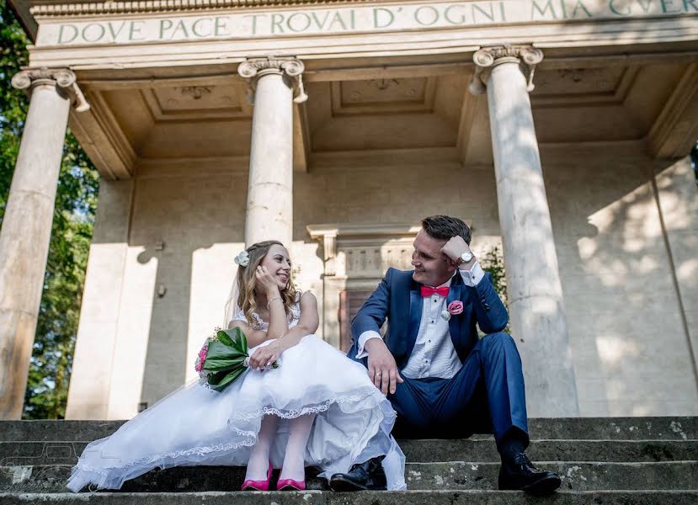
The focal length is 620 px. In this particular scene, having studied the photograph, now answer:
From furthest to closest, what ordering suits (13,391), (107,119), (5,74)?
(5,74), (107,119), (13,391)

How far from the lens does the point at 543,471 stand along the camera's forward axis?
2.57 m

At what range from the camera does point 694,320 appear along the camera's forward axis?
1092 cm

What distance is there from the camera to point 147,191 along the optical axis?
40.6 ft

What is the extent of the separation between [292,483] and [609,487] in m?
1.63

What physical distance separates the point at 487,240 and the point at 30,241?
763cm

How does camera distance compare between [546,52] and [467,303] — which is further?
[546,52]

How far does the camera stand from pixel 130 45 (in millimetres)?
9289

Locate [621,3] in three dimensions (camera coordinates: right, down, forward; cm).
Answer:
(393, -359, 895)

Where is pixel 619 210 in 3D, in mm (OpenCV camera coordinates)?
(5123, -790, 11758)

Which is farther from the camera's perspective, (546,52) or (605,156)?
(605,156)

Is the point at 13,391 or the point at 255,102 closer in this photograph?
the point at 13,391

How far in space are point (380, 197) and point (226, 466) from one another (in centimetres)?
913

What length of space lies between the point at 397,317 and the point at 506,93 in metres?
5.82

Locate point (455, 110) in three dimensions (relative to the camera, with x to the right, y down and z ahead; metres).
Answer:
(2.03, -2.69, 11.78)

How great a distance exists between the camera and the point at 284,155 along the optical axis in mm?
8383

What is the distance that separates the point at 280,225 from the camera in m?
7.94

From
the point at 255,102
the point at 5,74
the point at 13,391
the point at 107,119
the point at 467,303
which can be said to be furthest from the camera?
the point at 5,74

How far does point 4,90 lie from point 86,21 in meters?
5.85

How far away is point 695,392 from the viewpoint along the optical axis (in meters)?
10.5

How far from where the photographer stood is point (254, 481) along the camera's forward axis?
2932mm

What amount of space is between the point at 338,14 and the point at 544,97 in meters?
4.52

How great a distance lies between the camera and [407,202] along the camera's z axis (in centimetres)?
1198
